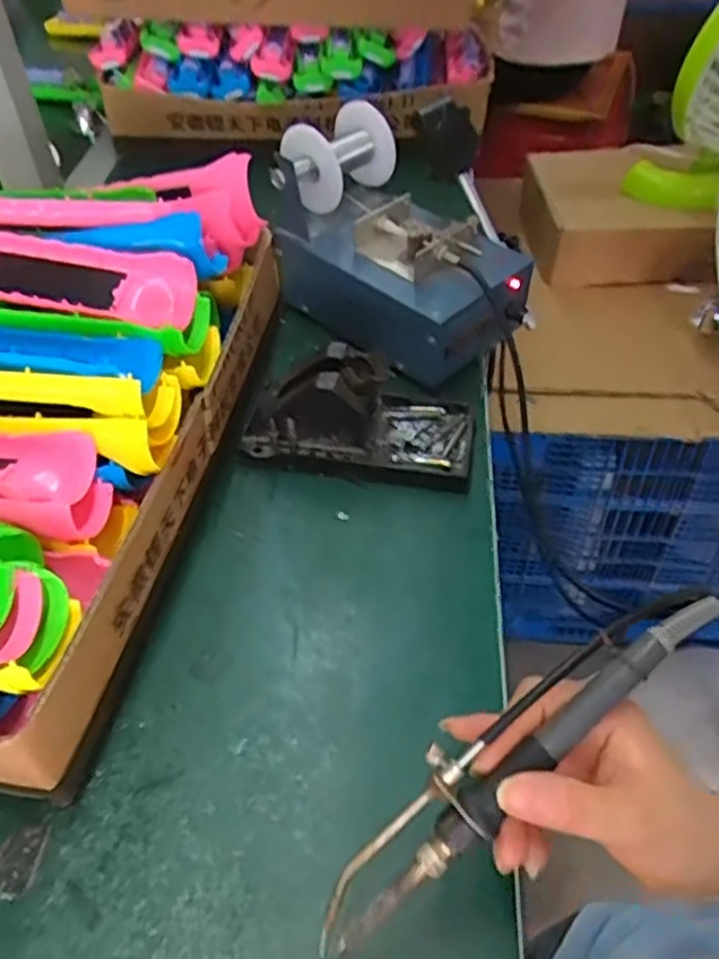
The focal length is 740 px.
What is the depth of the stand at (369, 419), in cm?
50.9
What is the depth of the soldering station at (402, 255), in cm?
57.7
